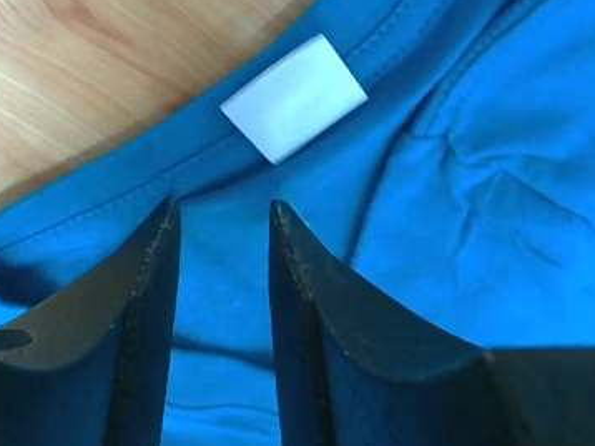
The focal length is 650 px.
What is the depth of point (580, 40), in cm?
14.5
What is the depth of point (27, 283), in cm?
15.1
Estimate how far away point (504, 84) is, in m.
0.147
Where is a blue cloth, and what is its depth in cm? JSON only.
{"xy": [535, 180], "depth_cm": 16.0}
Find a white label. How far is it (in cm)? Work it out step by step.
Location: (306, 90)
Opposite edges: (246, 135), (344, 64)
Apparent size = √((344 − 246)² + (135 − 64)²) = 121 px
Physical size ≈ 2.6 cm
Depth = focal length × physical size ÷ apparent size = 650 × 2.6 ÷ 121 = 14.0 cm
